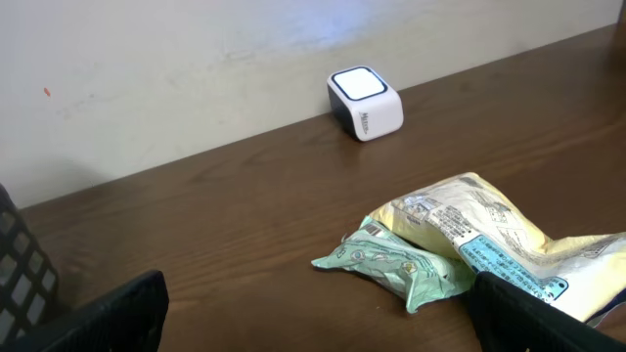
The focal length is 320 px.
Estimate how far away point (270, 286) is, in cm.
30.0
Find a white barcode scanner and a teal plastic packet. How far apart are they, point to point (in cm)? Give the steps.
White barcode scanner: pixel (366, 103), depth ≈ 47.7 cm
Teal plastic packet: pixel (424, 277), depth ≈ 24.2 cm
Gap across the image ≈ 18.7 cm
Depth gap = 47.7 - 24.2 = 23.5 cm
Straight-line distance = √(gap across the image² + depth gap²) = √(18.7² + 23.5²) = 30.0 cm
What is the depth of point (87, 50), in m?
0.46
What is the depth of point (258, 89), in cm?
56.2
